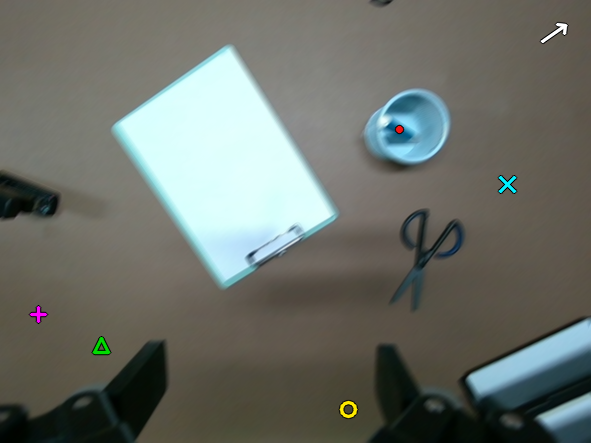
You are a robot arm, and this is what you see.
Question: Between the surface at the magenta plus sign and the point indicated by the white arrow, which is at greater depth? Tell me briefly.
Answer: The surface at the magenta plus sign is further.

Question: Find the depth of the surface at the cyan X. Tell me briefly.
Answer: Roughly 553 mm.

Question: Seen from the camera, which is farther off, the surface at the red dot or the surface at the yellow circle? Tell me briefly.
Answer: Farther: the surface at the yellow circle

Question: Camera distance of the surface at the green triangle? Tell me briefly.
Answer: Close to 604 mm.

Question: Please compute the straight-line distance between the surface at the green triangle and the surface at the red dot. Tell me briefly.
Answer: It's about 590 mm.

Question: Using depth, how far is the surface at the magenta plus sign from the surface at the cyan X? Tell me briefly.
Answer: Somewhere around 795 mm.

